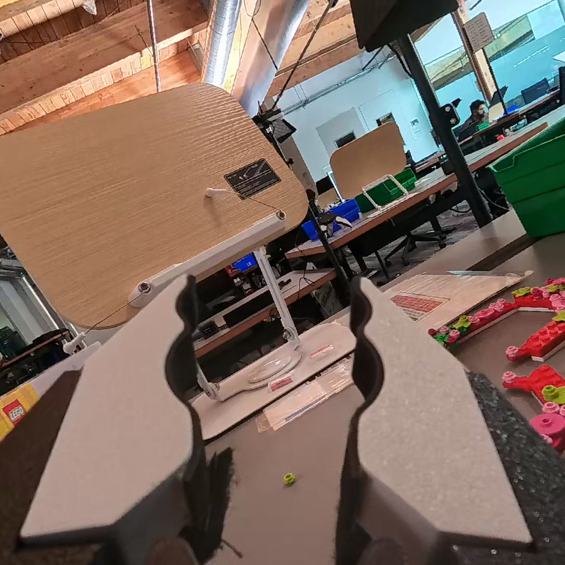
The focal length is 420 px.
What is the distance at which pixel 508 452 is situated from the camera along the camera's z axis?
7.2 cm

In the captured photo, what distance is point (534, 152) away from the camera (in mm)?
465

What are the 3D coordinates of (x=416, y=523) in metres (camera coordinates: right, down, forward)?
(0.020, 0.037, 0.061)

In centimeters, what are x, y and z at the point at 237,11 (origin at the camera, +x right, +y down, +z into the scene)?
(-39.0, -223.7, 374.8)

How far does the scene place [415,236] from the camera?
4495 millimetres

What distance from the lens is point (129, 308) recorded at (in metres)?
0.419

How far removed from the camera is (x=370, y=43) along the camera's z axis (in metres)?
0.632

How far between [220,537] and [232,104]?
524mm

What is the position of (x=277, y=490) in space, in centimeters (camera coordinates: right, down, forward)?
(-0.4, 14.6, 27.7)

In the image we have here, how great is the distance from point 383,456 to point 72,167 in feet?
1.597

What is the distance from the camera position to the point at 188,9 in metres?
4.455

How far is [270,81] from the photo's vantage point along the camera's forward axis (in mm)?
5088

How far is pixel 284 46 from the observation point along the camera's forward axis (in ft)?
15.034

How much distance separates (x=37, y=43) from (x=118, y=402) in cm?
505.5

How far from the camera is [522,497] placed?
2.54 inches
